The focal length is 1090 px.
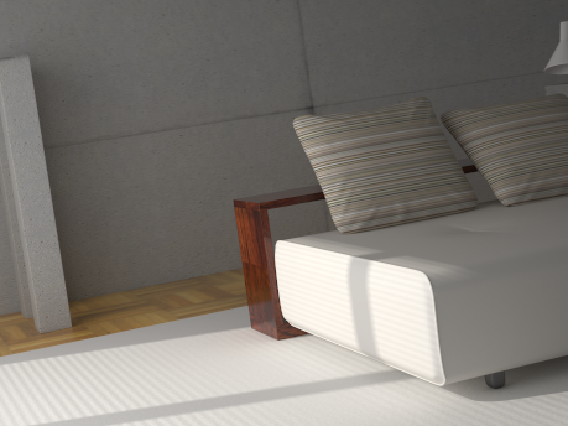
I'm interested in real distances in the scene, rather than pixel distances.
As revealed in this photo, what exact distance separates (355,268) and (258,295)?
1.22 meters

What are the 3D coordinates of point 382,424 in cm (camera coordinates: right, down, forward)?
(36, 78, 409)

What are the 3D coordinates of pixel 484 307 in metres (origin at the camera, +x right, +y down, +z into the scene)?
(0.75, 0.36, 4.20)

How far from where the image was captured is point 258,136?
8080mm

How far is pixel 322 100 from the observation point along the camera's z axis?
8.25 metres

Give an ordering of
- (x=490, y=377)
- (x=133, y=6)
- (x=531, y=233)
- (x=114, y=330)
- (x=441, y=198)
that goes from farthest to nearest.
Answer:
1. (x=133, y=6)
2. (x=114, y=330)
3. (x=441, y=198)
4. (x=531, y=233)
5. (x=490, y=377)

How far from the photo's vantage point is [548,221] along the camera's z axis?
4.99 metres

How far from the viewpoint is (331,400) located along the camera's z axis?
447 centimetres

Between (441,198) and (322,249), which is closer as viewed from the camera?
(322,249)

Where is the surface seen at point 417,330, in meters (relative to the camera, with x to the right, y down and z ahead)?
(0.51, 0.45, 4.22)

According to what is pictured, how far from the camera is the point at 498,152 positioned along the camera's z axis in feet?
18.8

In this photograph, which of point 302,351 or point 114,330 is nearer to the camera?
point 302,351

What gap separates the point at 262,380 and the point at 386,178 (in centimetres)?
124

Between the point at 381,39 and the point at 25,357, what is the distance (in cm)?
387

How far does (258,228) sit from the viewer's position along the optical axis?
562 cm

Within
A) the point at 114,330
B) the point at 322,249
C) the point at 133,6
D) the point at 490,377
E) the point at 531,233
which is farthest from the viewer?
the point at 133,6

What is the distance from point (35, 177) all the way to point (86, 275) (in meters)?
1.29

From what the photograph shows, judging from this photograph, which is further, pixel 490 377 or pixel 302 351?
pixel 302 351

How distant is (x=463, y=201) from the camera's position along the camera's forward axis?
561cm

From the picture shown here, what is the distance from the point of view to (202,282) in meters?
7.67

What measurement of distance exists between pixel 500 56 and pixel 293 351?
426cm

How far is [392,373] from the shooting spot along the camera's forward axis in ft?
15.6

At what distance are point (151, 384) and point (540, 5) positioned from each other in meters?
5.26
